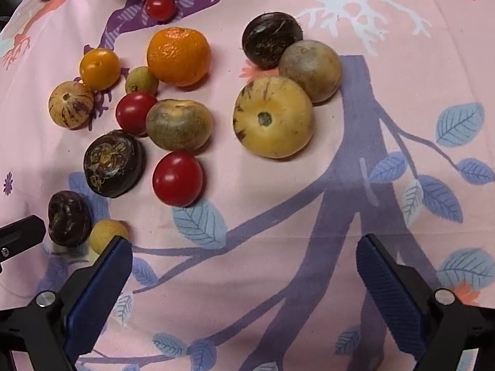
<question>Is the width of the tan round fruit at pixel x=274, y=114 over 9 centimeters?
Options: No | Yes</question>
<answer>No</answer>
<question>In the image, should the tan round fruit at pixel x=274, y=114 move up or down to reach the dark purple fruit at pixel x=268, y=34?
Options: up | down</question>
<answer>up</answer>
